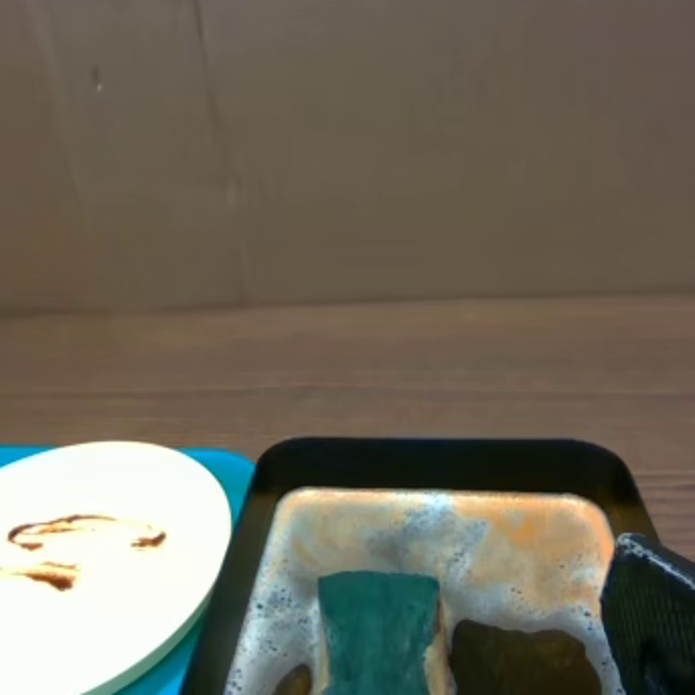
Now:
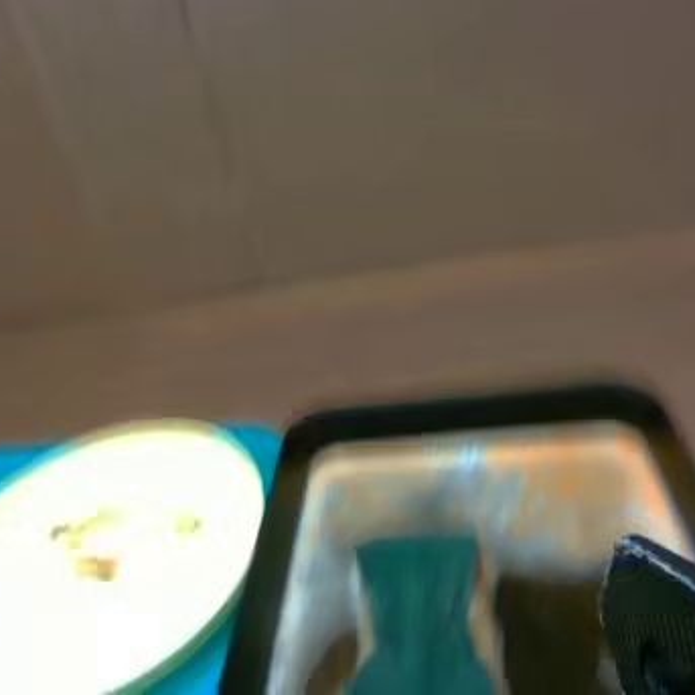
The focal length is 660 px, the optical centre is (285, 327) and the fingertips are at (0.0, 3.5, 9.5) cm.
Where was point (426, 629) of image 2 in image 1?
[383, 665]
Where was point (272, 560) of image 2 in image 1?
[236, 584]
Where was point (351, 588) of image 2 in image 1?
[310, 620]
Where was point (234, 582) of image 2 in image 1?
[195, 604]
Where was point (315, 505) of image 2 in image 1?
[281, 532]
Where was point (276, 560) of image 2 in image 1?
[239, 585]
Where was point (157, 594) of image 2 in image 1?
[116, 607]
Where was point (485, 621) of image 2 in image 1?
[440, 664]
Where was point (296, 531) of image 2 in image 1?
[262, 557]
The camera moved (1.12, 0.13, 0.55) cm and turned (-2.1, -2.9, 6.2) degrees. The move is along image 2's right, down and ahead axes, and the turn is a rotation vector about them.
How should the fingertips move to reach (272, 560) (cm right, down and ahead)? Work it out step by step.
In image 1: (236, 584)
Lens distortion: small
Corrected for the turn = (236, 584) rotated by (2.1, 2.9, -6.2) degrees = (296, 558)
Disparity in x = 296 − 272 = 24 px
Pixels from centre = 296 − 285 = 11 px
Depth = (focal length × move right − pixels from centre × move ahead) ÷ disparity = (660 × 1.12 − 11 × 0.55) ÷ 24 = (739.2 − 6.05) ÷ 24 = 733.15 ÷ 24 = 30.5 cm
Right of the camera = (x − centre x) × depth ÷ focal length = (272 − 285) × 30.5 ÷ 660 = -0.6 cm
Down from the camera = (y − centre y) × depth ÷ focal length = (560 − 327) × 30.5 ÷ 660 = 10.8 cm
From the fingertips = (right, down, depth) − fingertips = (-0.6, 10.8, 30.5) − (0.0, 3.5, 9.5) = (-0.6, 7.3, 21.0) cm
Between the fingers? no
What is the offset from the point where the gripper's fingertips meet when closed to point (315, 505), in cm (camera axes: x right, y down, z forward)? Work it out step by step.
In image 1: (281, 532)
Lens distortion: small
Corrected for the turn = (281, 532) rotated by (2.1, 2.9, -6.2) degrees = (335, 504)
Disparity in x = 335 − 315 = 20 px
Pixels from centre = 335 − 285 = 50 px
Depth = (focal length × move right − pixels from centre × move ahead) ÷ disparity = (660 × 1.12 − 50 × 0.55) ÷ 20 = (739.2 − 27.5) ÷ 20 = 711.7 ÷ 20 = 35.6 cm
Right of the camera = (x − centre x) × depth ÷ focal length = (315 − 285) × 35.6 ÷ 660 = 1.6 cm
Down from the camera = (y − centre y) × depth ÷ focal length = (505 − 327) × 35.6 ÷ 660 = 9.6 cm
From the fingertips = (right, down, depth) − fingertips = (1.6, 9.6, 35.6) − (0.0, 3.5, 9.5) = (1.6, 6.1, 26.1) cm
Between the fingers? no
